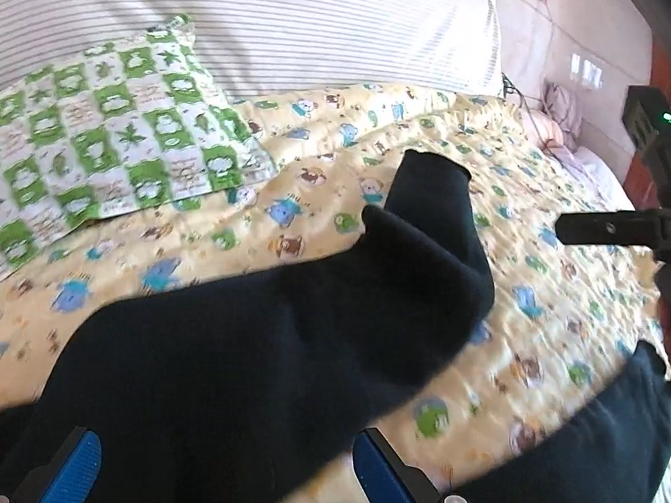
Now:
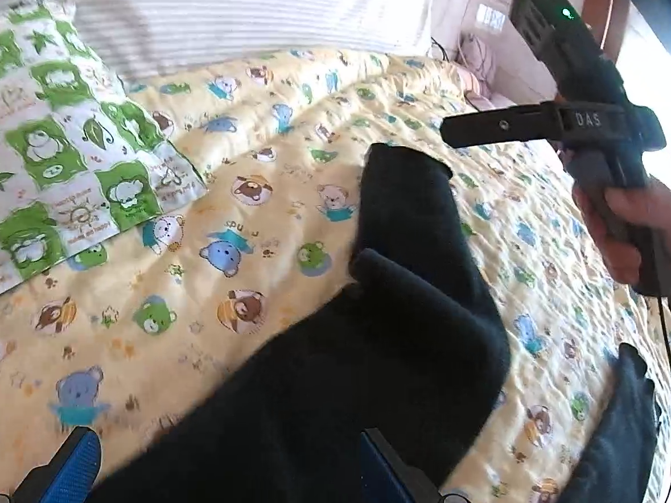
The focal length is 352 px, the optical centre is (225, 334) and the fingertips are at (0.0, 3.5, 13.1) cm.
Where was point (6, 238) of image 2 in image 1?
[134, 177]
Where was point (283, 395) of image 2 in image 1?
[301, 291]
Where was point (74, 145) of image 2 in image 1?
[188, 128]
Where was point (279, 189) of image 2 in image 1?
[331, 178]
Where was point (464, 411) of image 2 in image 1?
[447, 337]
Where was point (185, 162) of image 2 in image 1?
[265, 153]
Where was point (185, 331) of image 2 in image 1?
[244, 252]
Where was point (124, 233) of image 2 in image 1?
[215, 193]
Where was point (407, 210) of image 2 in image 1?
[422, 193]
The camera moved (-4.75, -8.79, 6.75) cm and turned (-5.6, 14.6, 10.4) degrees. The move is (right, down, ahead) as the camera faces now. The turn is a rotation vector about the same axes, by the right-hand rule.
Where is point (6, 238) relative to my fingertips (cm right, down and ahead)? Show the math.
In image 1: (134, 177)
Lens distortion: too large to triangulate
Depth by eye ≈ 17.7 cm
Right of the camera ≈ -13.2 cm
Down from the camera ≈ -5.8 cm
Offset = (right, down, depth) − fingertips = (-13.2, -5.8, 17.7) − (0.0, 3.5, 13.1) = (-13.2, -9.3, 4.6) cm
Between the fingers? no
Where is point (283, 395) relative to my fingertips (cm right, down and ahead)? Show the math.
In image 1: (301, 291)
Lens distortion: small
With the camera's turn undone = (301, 291) rotated by (5.6, -14.6, -10.4) degrees = (199, 252)
Shift in y = 252 − 395 = -143 px
Pixels from centre = 252 − 334 = -82 px
Depth = (focal length × move down − pixels from centre × move ahead) / shift = (352 × (-8.79) − (-82) × 6.75) / (-143) = (-3094.08 − (-553.5)) / (-143) = -2540.58 / (-143) = 17.8 cm
Right of the camera = (x − centre x) × depth / focal length = (283 − 225) × 17.8 / 352 = 2.9 cm
Down from the camera = (y − centre y) × depth / focal length = (395 − 334) × 17.8 / 352 = 3.1 cm
Offset = (right, down, depth) − fingertips = (2.9, 3.1, 17.8) − (0.0, 3.5, 13.1) = (2.9, -0.4, 4.7) cm
Between the fingers? no
